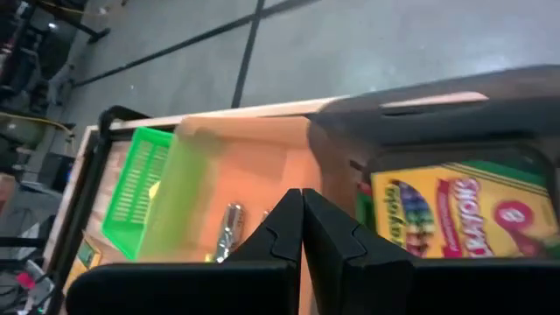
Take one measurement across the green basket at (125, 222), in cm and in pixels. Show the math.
True size ≈ 15.6 cm
Opposite edges: (118, 249), (153, 129)
Size in the image = √((153 - 118)² + (249 - 129)²) = 125 px
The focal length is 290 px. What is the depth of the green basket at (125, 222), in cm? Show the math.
Distance from the camera = focal length · true size / size in the image = 290 · 15.6 / 125 = 36.2 cm
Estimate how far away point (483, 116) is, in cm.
16.9
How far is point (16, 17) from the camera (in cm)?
328.6
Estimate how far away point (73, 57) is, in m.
4.01
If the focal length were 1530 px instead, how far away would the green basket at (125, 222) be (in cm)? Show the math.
Distance from the camera = focal length · true size / size in the image = 1530 · 15.6 / 125 = 190.9 cm
